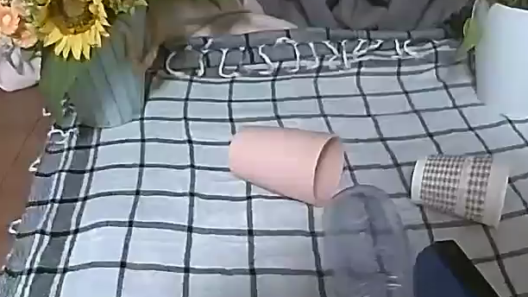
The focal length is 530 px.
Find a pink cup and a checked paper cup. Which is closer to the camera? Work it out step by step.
Pink cup: pixel (286, 163), depth ≈ 51.3 cm
Checked paper cup: pixel (458, 186), depth ≈ 45.5 cm
Depths: 45.5 < 51.3
Closer to the camera: checked paper cup
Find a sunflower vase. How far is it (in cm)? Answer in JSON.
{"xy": [98, 27], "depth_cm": 54.6}
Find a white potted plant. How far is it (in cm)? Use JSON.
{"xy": [525, 35], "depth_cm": 54.7}
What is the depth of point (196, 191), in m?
0.571
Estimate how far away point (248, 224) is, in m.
0.516
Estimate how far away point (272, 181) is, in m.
0.527
